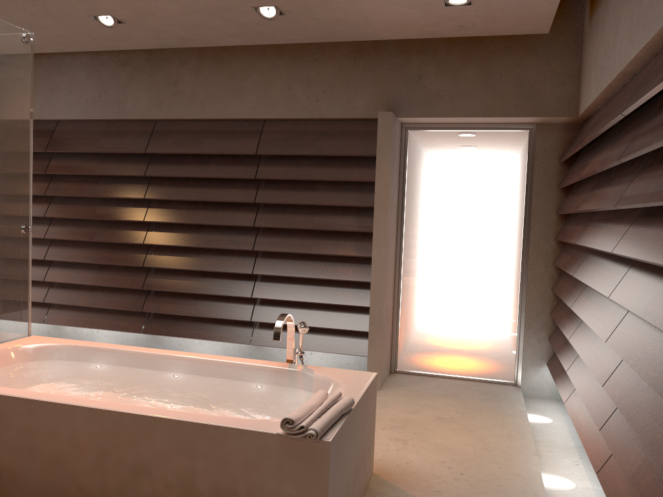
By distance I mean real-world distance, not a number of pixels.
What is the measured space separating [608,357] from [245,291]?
281cm

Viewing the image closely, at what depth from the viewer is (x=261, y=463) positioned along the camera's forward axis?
1.99 metres

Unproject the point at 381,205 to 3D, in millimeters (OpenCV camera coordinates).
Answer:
(353, -307, 4094)

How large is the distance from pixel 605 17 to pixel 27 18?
3653 mm

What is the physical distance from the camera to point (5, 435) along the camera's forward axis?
2262mm

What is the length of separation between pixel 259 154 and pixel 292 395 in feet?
7.76

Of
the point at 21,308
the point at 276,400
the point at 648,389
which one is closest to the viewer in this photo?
the point at 648,389

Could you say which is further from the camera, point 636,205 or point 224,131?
point 224,131

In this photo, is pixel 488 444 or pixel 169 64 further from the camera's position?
pixel 169 64

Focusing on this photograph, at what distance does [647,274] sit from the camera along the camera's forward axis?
2.11 meters

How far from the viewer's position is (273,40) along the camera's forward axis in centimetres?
415

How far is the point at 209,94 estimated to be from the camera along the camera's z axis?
4.66 metres

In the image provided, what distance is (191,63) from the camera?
15.4 feet

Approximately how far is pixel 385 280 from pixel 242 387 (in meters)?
1.69

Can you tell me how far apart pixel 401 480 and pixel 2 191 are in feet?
8.31

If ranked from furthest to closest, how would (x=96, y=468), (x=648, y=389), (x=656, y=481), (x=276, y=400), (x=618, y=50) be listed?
(x=618, y=50), (x=276, y=400), (x=96, y=468), (x=648, y=389), (x=656, y=481)

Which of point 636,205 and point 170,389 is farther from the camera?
point 170,389

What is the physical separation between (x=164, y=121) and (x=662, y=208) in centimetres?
393

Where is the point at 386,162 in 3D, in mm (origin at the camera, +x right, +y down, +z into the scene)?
(392, -612, 4069)

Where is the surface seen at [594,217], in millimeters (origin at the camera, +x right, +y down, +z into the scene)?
(1496, -179, 3272)

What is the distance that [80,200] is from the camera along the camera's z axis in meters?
5.02

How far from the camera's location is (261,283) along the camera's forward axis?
4.61m

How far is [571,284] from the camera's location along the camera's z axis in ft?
12.2
